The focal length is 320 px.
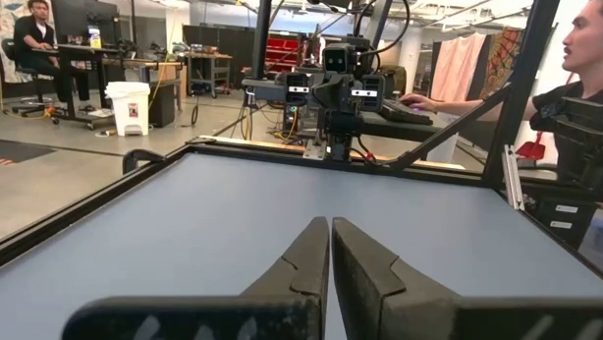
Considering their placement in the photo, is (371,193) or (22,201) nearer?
(371,193)

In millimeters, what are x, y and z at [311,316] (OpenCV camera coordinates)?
(1, 17, 36)

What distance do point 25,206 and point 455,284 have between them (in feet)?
9.424

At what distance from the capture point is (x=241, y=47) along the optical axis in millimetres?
4726

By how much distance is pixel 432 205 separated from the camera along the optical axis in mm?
611

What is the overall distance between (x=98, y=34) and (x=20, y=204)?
262.1 centimetres

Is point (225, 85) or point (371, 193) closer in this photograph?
point (371, 193)

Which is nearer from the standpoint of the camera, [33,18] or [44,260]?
[44,260]

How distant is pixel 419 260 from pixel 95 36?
4.787 m

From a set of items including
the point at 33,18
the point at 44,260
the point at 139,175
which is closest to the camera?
the point at 44,260

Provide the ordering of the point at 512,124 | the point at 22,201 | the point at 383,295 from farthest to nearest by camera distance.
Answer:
the point at 22,201 → the point at 512,124 → the point at 383,295

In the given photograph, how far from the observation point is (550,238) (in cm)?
52.5

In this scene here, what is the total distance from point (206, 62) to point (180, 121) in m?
0.976

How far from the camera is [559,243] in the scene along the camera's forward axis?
1.652 feet

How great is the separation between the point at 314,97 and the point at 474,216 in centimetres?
36.3

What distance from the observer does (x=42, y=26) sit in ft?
12.384

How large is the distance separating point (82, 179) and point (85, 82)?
7.395 feet

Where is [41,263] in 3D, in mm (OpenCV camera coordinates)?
(-295, 107, 356)

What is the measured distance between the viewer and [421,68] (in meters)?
4.060

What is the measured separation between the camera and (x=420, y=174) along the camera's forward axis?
74.9cm

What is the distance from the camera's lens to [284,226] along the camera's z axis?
0.485m

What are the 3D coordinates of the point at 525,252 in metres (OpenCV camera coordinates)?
(0.339, 0.124, 0.474)

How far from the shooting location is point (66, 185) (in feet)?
8.692
